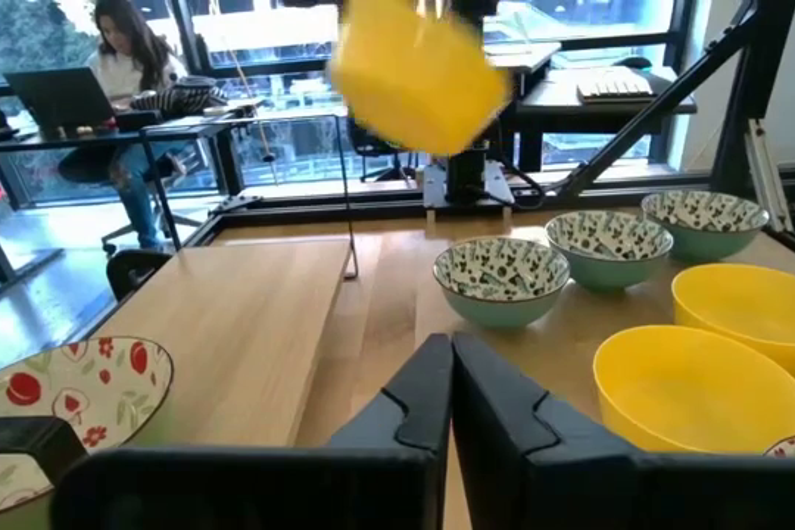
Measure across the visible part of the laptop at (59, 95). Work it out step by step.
Physical size ≈ 21.9 cm
Opposite edges: (57, 69), (62, 127)
Size in the image = √((62 - 57)² + (127 - 69)²) = 58 px
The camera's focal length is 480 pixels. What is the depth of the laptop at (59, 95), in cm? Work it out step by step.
Depth = focal length × physical size / size in the image = 480 × 21.9 / 58 = 181.2 cm
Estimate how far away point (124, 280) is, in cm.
54.8
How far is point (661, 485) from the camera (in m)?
0.034
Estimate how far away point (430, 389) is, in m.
0.075
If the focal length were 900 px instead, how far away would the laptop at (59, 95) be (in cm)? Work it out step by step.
Depth = focal length × physical size / size in the image = 900 × 21.9 / 58 = 339.8 cm
